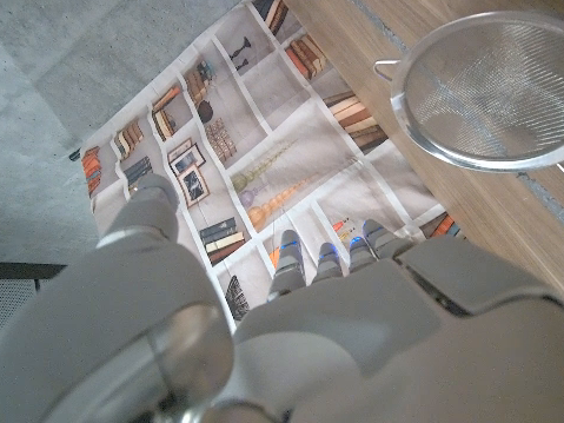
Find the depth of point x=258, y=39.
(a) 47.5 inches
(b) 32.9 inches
(b) 32.9 inches
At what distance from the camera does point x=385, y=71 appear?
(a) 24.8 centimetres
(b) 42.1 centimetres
(b) 42.1 centimetres
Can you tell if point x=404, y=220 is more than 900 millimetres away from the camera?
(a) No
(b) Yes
(a) No
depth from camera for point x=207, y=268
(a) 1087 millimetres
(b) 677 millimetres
(b) 677 millimetres
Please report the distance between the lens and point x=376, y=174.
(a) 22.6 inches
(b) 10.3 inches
(a) 22.6 inches
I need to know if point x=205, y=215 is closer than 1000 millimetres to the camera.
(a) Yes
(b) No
(a) Yes
